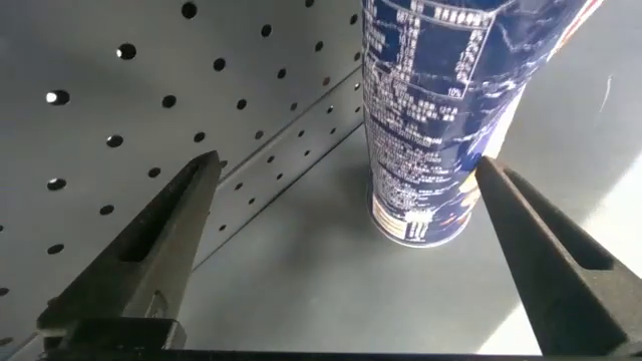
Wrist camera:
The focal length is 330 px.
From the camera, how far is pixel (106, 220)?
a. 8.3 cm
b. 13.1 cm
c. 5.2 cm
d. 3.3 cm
b. 13.1 cm
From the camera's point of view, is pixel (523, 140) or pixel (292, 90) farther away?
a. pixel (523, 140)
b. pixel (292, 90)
a. pixel (523, 140)
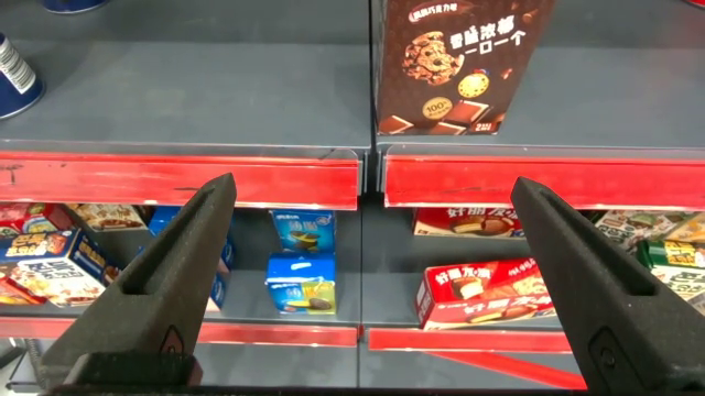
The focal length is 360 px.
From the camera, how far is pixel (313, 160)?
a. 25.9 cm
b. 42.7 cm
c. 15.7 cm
a. 25.9 cm
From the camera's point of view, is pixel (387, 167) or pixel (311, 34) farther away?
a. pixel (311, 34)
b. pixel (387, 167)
a. pixel (311, 34)
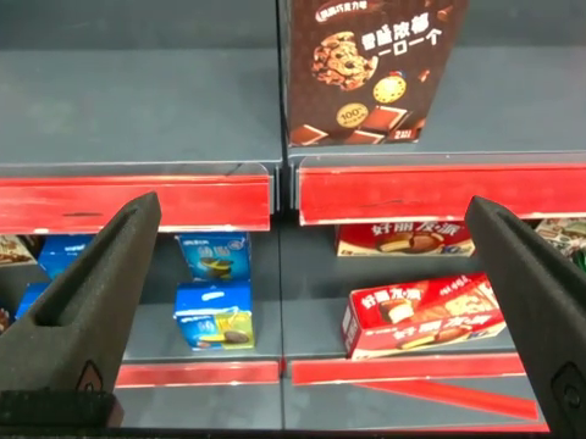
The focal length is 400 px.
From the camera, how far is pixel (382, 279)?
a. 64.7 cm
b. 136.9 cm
a. 64.7 cm
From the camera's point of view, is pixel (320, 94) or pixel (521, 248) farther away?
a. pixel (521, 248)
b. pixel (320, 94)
b. pixel (320, 94)
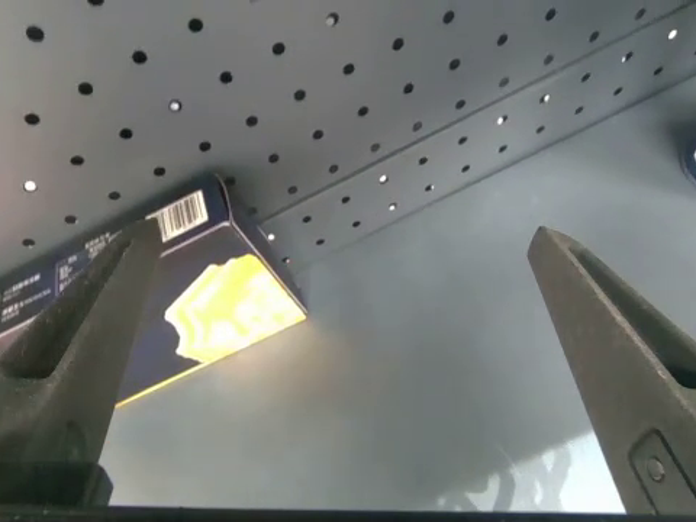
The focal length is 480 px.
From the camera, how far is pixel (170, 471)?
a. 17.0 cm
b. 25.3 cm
b. 25.3 cm
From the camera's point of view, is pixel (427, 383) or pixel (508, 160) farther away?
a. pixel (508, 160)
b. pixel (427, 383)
a. pixel (508, 160)
